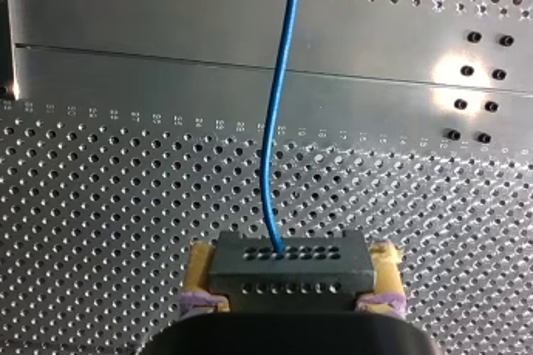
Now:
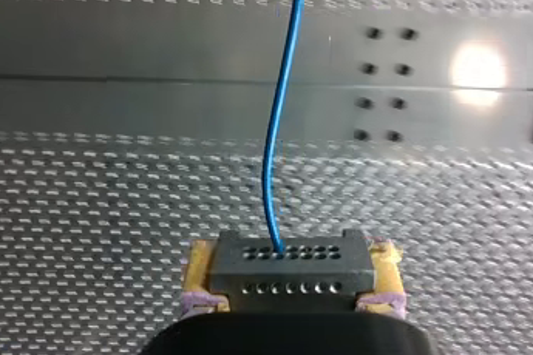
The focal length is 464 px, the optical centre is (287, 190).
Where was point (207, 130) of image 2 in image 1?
[305, 121]
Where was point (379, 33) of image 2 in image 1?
[479, 37]
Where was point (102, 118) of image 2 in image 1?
[203, 102]
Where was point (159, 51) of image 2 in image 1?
[269, 41]
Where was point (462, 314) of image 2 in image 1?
[524, 311]
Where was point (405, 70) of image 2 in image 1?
[503, 75]
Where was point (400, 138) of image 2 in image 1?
[489, 140]
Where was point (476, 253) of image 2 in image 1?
out of view
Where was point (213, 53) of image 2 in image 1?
[321, 46]
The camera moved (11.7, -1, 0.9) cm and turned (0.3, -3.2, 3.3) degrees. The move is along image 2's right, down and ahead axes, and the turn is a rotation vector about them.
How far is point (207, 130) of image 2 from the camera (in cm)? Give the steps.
In image 1: (305, 121)
Lens distortion: small
Corrected for the turn = (305, 121) rotated by (-0.3, 3.2, -3.3) degrees = (327, 122)
Shift in x = 327 - 207 = 120 px
Pixels from centre = 327 - 287 = 40 px
Depth = (focal length * move right - pixels from centre * move ahead) / shift = (464 * 11.7 - 40 * 0.9) / 120 = (5428.8 - 36) / 120 = 5392.8 / 120 = 44.9 cm
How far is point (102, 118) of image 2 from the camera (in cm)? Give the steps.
In image 1: (203, 102)
Lens distortion: small
Corrected for the turn = (203, 102) rotated by (-0.3, 3.2, -3.3) degrees = (225, 109)
Shift in x = 225 - 102 = 123 px
Pixels from centre = 225 - 287 = -62 px
Depth = (focal length * move right - pixels from centre * move ahead) / shift = (464 * 11.7 - (-62) * 0.9) / 123 = (5428.8 - (-55.8)) / 123 = 5484.6 / 123 = 44.6 cm
